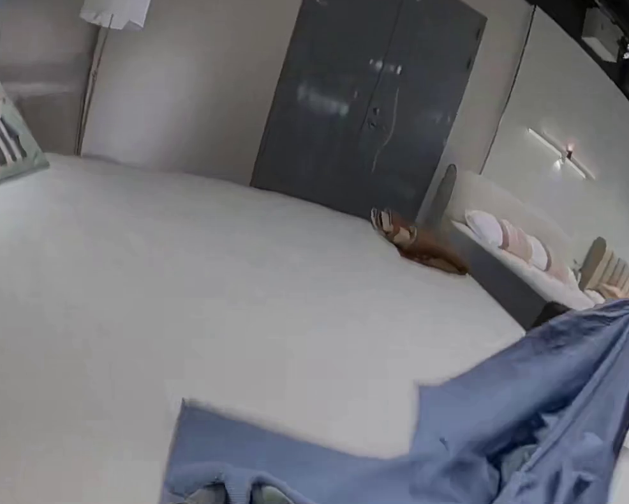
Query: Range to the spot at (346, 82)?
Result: around 270.9 centimeters
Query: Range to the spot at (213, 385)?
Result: around 33.6 centimeters
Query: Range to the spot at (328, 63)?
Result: around 262.9 centimeters
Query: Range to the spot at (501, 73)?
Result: around 286.7 centimeters
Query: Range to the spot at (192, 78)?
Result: around 243.6 centimeters
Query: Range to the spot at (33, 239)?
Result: around 47.8 centimeters
